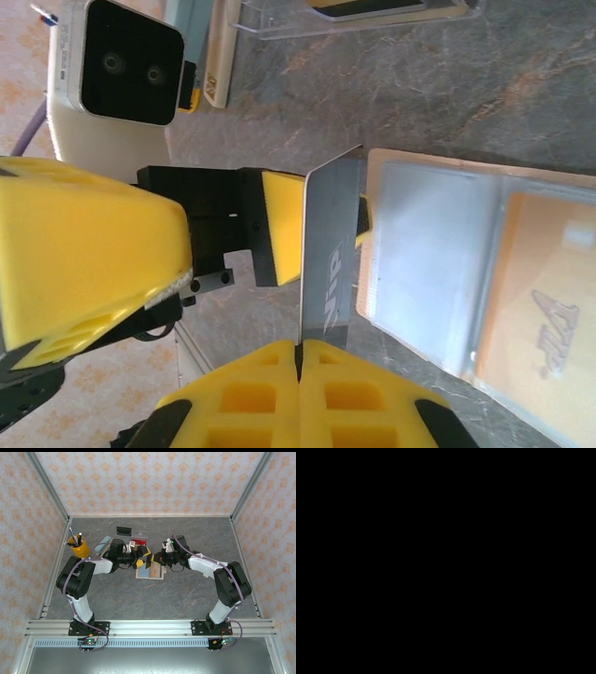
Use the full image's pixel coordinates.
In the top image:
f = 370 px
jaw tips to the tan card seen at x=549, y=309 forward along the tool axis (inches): 1.5
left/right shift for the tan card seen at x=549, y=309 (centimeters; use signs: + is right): 9.2
